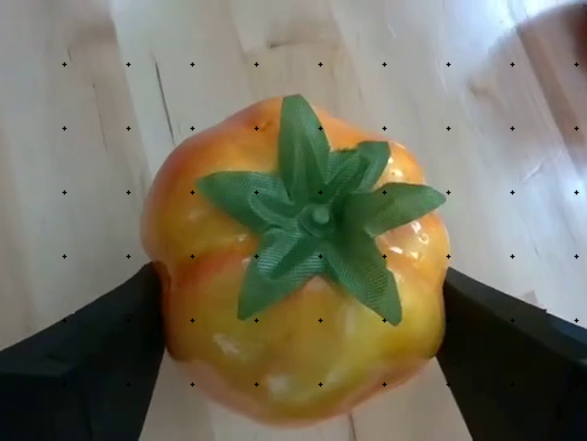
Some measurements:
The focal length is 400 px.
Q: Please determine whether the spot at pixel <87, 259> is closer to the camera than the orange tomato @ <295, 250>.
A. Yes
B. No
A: B. No
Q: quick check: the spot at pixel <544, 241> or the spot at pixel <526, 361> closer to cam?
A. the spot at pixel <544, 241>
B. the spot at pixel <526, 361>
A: B. the spot at pixel <526, 361>
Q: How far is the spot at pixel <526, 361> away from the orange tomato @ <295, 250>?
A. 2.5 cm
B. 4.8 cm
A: B. 4.8 cm
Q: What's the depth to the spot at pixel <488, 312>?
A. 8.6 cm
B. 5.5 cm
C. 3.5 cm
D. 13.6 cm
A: A. 8.6 cm
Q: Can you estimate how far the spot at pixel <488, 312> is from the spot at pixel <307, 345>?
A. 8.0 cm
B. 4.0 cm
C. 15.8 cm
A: B. 4.0 cm
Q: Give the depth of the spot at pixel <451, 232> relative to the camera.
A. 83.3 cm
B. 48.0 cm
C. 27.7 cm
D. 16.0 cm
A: D. 16.0 cm
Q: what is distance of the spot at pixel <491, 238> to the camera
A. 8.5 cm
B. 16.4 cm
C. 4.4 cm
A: B. 16.4 cm
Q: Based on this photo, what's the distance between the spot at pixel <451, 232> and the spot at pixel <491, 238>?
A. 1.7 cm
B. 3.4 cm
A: A. 1.7 cm
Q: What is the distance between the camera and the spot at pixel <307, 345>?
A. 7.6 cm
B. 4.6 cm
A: A. 7.6 cm
